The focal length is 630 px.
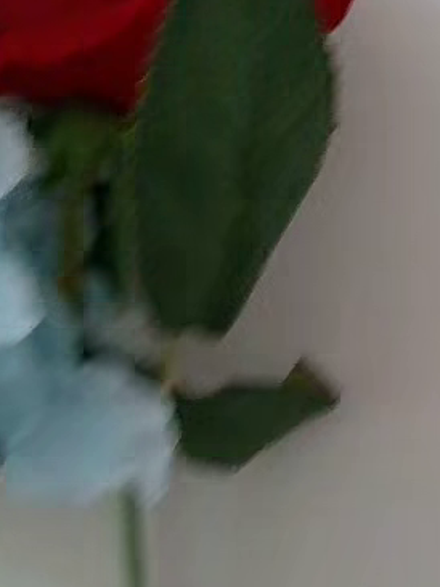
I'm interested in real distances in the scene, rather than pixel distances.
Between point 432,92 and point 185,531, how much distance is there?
13.4cm

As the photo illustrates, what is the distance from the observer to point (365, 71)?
0.166 metres

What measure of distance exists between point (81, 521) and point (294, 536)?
5.7 centimetres

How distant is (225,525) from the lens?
16.7 centimetres

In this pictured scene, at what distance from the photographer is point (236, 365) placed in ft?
0.548

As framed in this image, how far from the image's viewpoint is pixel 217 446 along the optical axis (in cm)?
16.3

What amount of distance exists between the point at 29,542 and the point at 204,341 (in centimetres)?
7.1

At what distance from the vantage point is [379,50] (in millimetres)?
166

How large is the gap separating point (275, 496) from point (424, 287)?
0.068 metres

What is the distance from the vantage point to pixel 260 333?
0.167 metres

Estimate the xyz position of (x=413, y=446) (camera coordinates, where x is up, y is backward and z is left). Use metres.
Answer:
(-0.041, -0.165, -0.052)

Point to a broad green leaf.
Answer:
(240,111)

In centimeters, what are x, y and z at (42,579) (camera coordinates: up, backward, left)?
(-7.6, -16.9, 4.7)

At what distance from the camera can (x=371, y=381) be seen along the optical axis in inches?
6.51

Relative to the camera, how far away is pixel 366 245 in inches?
6.53
